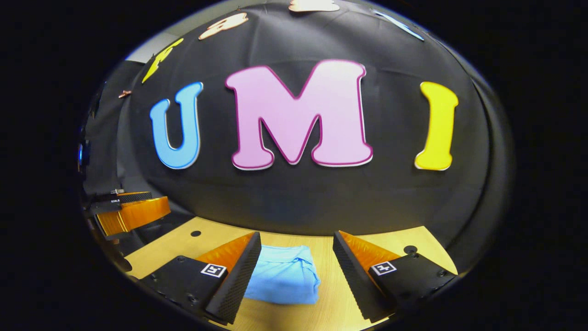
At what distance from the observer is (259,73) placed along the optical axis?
302mm

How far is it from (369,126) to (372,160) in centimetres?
9.7

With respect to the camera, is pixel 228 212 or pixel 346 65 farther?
pixel 228 212

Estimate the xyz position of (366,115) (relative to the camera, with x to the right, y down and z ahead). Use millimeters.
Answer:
(174, -147, 305)

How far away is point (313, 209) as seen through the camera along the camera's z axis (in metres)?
0.419

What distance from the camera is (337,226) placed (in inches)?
17.63

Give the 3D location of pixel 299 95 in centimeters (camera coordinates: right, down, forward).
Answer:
(1.1, -19.8, 31.2)

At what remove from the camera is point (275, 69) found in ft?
0.975

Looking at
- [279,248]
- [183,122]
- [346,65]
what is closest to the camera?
[346,65]

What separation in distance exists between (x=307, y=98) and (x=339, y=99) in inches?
3.07

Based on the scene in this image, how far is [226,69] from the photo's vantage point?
1.003 feet

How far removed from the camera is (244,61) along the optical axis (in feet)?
0.975

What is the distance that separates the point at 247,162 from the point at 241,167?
0.025m

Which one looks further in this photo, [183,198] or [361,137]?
[183,198]

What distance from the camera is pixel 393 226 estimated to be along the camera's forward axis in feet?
1.374

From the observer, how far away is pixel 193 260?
0.206 ft

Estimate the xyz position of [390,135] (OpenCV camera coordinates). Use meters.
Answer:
(0.245, -0.098, 0.310)

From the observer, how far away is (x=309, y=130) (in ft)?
1.095

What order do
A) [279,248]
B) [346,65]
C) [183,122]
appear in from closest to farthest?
1. [346,65]
2. [183,122]
3. [279,248]

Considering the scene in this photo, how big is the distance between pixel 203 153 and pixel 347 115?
0.417 meters

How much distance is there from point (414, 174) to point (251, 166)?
18.44 inches

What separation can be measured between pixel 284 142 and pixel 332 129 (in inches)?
4.70
